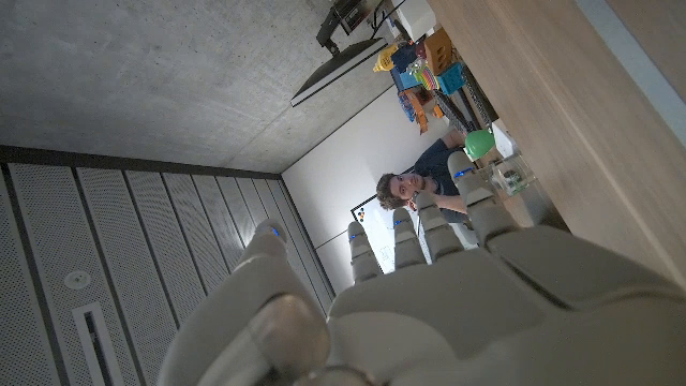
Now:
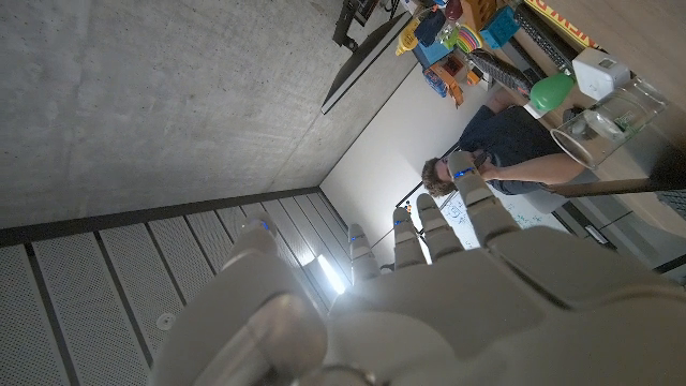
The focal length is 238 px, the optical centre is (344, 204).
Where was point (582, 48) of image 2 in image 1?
[498, 116]
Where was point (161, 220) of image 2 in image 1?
[93, 169]
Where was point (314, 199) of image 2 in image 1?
[273, 187]
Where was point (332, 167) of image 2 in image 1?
[298, 159]
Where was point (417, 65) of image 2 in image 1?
[393, 86]
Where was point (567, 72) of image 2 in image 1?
[489, 130]
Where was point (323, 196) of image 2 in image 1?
[283, 186]
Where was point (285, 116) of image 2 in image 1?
[257, 96]
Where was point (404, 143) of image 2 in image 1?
[370, 153]
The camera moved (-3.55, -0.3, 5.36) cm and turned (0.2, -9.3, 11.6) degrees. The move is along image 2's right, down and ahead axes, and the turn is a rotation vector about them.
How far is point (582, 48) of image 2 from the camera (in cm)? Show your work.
Match in image 1: (498, 116)
Lens distortion: small, but non-square pixels can throw off triangulation
Depth by eye ≈ 43.8 cm
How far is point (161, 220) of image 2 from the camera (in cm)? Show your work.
Match in image 1: (93, 169)
Lens distortion: small
Corrected for the turn = (93, 169) rotated by (-0.2, 9.3, -11.6) degrees = (162, 215)
Disparity in y = 215 - 220 = -5 px, too small to triangulate
Depth by eye ≈ 136.0 cm
